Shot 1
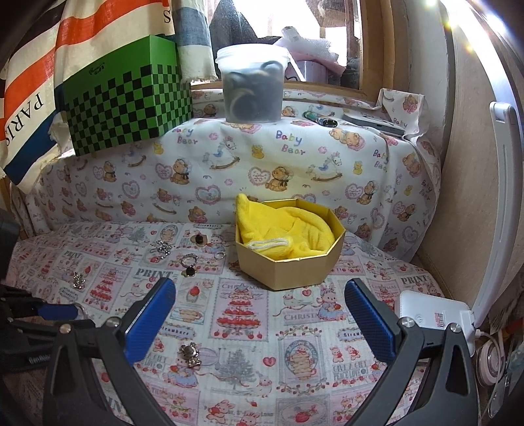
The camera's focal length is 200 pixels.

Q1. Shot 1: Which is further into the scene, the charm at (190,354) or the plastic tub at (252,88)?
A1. I'd go with the plastic tub.

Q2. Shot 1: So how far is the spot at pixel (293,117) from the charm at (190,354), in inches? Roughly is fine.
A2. They're about 13in apart.

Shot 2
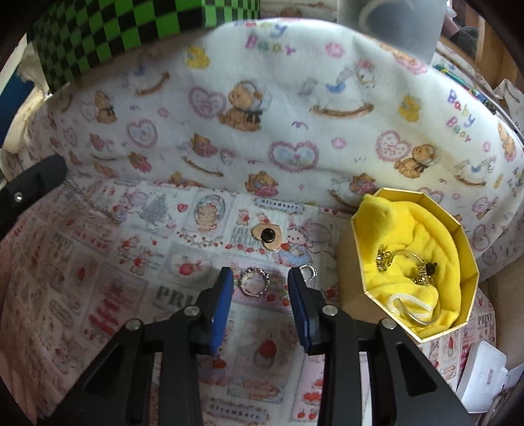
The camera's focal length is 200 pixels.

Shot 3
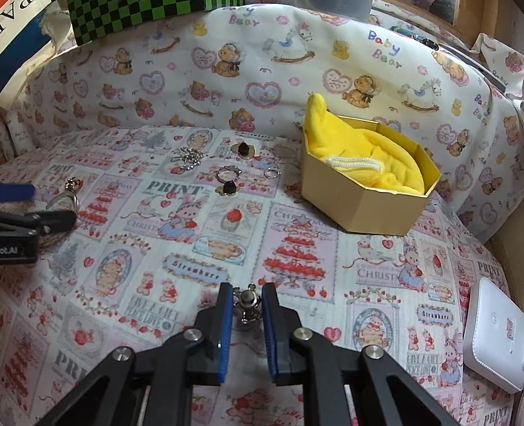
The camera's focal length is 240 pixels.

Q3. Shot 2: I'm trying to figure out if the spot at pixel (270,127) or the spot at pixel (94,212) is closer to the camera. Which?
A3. The spot at pixel (270,127) is closer to the camera.

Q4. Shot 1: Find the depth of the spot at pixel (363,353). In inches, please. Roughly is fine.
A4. The camera is 5in from the spot at pixel (363,353).

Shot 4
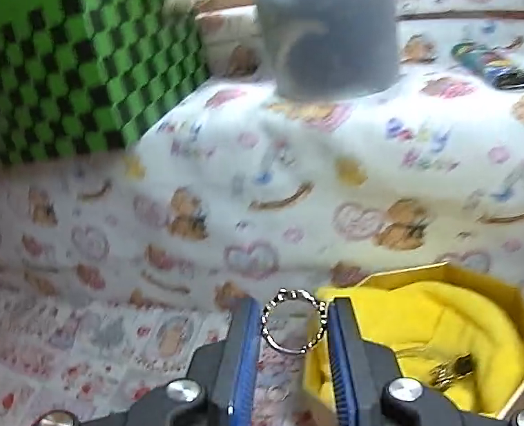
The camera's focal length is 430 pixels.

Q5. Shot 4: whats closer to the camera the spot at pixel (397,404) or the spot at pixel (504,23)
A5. The spot at pixel (397,404) is closest.

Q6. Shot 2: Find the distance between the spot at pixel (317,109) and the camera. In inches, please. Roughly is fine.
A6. It's about 4in away.

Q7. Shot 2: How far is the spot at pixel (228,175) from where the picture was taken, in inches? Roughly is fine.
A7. Looks like 7in.

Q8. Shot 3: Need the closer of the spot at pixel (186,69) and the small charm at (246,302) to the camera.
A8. The small charm at (246,302) sits closer.

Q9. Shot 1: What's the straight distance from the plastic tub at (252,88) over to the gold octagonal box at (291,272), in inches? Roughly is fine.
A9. About 8in, straight-line.

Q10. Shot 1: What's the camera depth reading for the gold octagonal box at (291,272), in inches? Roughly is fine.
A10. The gold octagonal box at (291,272) sits about 7in away.

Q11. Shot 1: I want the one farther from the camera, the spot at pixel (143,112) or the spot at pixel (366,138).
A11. That would be the spot at pixel (366,138).

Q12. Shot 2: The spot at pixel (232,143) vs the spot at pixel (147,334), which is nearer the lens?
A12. Looks like the spot at pixel (147,334).

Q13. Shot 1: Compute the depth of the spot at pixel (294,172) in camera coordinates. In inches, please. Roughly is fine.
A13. It's about 10in away.

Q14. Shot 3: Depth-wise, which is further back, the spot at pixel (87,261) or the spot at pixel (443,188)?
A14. That would be the spot at pixel (443,188).

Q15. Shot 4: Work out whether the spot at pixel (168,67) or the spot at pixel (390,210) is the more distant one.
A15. The spot at pixel (168,67) is more distant.

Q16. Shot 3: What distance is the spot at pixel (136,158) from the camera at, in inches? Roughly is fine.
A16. Its depth is about 9in.

